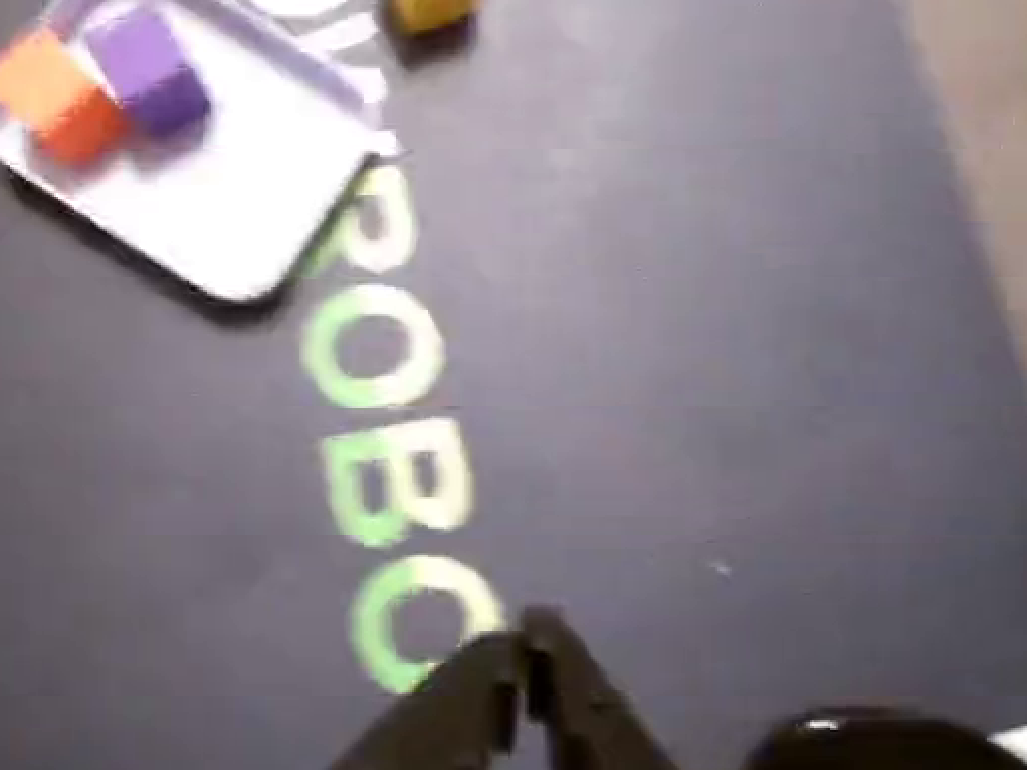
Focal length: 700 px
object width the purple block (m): 0.023
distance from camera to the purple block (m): 0.198
